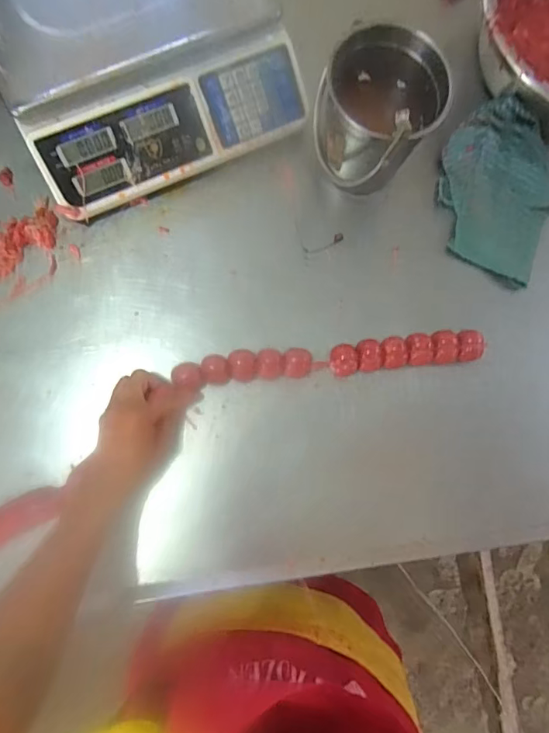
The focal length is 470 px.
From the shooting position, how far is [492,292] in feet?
2.03

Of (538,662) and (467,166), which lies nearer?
(467,166)

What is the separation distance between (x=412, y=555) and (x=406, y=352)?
0.817 ft

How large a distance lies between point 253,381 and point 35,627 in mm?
324

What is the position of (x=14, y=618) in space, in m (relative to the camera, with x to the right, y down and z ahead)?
(-0.199, 0.193, 0.352)

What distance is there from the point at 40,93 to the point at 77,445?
38.5 centimetres

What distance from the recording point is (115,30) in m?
0.52

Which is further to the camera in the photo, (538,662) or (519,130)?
(538,662)

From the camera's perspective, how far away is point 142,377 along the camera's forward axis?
0.52m

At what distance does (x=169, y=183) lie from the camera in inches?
23.03

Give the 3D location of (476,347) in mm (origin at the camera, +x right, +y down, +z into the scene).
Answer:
(252, -23, 579)

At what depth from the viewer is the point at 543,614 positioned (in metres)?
1.36

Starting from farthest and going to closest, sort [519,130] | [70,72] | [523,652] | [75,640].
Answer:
[523,652] → [519,130] → [70,72] → [75,640]

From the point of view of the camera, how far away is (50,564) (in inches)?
15.40

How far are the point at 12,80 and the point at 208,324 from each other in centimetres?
32.5

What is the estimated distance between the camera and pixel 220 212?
610 millimetres

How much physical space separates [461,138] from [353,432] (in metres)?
0.40

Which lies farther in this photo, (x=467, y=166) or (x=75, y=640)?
(x=467, y=166)

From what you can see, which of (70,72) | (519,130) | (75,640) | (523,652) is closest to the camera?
(75,640)

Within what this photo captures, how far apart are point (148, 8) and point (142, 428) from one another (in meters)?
0.46

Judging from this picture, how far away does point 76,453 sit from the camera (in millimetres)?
554

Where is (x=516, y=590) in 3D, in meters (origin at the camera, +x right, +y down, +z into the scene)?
(0.730, 0.675, 1.362)

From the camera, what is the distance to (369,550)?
559 mm
